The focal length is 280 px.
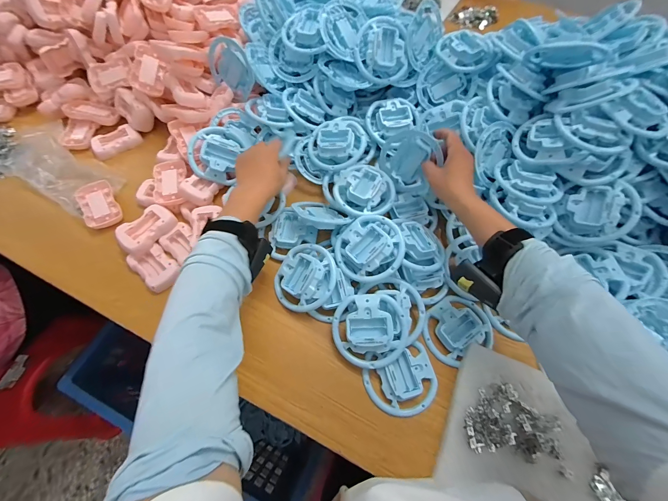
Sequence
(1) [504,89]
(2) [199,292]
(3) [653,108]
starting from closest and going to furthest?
(2) [199,292]
(3) [653,108]
(1) [504,89]

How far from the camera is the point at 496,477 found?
1.123ft

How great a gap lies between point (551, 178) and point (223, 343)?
0.50 meters

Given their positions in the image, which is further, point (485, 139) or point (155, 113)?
point (155, 113)

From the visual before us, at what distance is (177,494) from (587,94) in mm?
621

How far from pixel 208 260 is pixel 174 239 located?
0.22m

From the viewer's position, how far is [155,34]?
1.821 feet

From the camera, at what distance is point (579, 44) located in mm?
382

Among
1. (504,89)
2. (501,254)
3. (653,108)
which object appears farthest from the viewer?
(504,89)

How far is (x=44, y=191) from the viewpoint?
0.51 metres

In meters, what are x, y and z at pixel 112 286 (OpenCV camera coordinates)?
(-0.357, 0.057, 0.453)

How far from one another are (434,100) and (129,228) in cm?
58.7

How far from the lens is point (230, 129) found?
515 millimetres

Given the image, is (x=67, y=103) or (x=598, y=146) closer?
(x=598, y=146)

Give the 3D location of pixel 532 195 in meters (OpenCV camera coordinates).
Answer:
(0.309, -0.086, 0.438)

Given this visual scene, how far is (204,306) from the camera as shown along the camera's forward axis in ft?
0.88

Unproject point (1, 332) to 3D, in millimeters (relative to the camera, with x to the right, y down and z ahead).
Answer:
(-660, 163, 559)

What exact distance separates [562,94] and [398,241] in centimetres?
33.5

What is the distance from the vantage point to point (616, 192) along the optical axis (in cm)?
40.9

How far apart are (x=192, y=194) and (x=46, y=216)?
0.28m

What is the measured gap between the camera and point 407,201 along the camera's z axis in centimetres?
50.0

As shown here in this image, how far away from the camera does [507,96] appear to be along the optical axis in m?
0.46

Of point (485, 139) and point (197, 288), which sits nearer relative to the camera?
point (197, 288)
